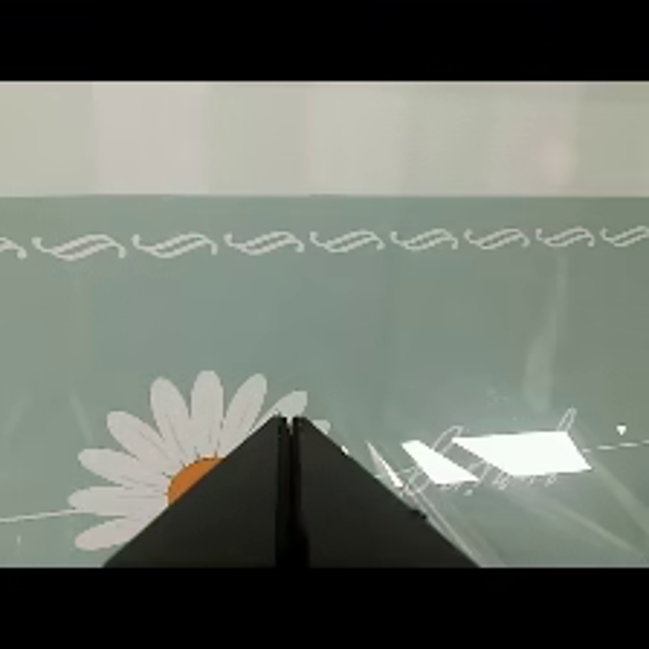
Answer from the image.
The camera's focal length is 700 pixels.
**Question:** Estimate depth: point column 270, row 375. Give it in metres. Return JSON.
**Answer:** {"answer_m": 0.297}

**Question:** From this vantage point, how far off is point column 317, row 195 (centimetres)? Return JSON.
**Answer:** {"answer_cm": 27.4}

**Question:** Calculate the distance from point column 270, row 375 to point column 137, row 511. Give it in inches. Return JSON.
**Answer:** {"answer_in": 3.3}

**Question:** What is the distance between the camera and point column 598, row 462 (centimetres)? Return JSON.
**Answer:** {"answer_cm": 37.2}

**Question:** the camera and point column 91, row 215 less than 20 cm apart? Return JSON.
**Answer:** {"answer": false}

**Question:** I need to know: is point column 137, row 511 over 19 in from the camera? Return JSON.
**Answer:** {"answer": false}

